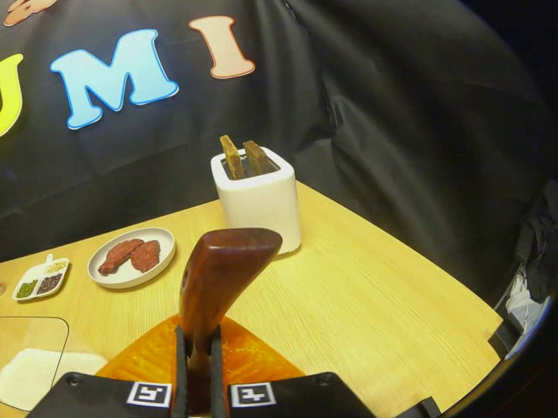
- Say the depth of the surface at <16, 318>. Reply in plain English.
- Estimated at 222 millimetres.
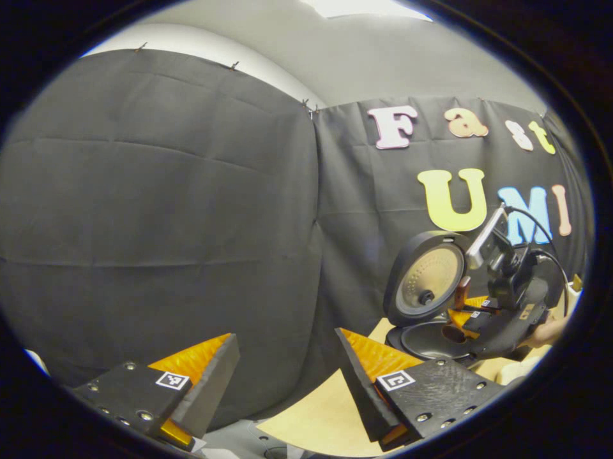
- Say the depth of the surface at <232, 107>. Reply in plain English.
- Estimated at 750 millimetres.
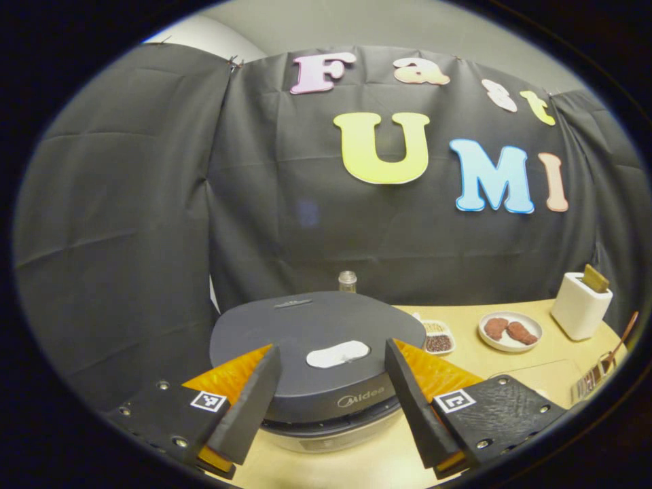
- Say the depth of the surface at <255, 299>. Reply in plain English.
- Estimated at 912 millimetres.
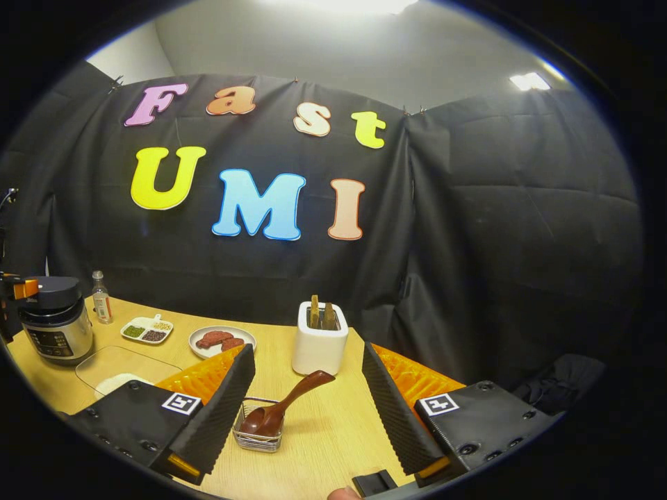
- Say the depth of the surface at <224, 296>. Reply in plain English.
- Estimated at 791 millimetres.
